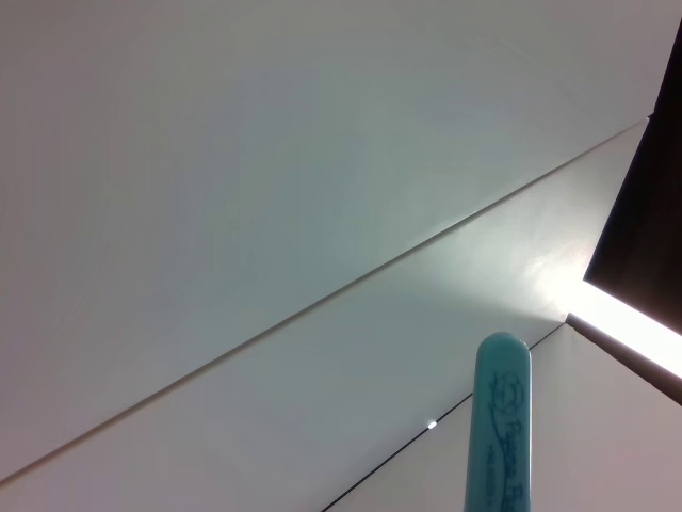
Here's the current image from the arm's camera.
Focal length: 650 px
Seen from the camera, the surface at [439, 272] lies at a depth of 72.3 centimeters.
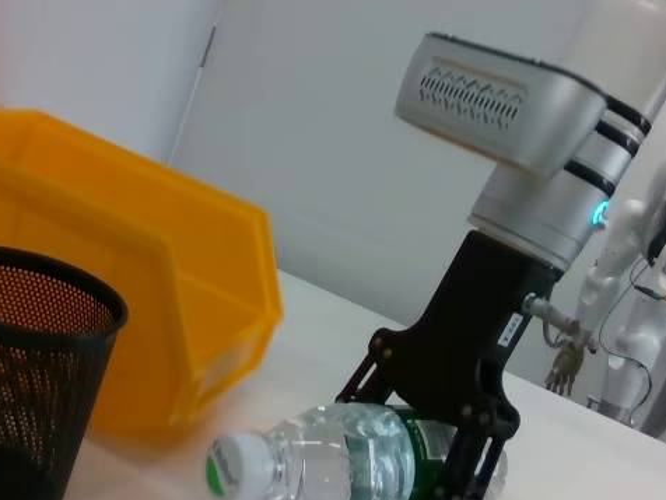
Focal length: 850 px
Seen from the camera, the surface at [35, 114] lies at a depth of 57.0 centimeters.
